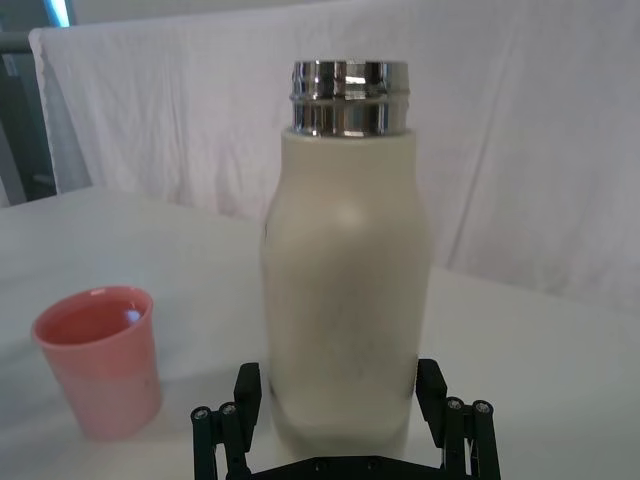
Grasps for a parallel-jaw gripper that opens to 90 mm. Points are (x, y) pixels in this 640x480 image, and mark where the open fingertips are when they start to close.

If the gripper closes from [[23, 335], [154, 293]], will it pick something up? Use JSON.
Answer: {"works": false, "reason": "misses"}

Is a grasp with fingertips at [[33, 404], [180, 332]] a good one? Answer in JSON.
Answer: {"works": true}

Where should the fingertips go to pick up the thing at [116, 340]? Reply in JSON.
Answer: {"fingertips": [[22, 378], [174, 328]]}

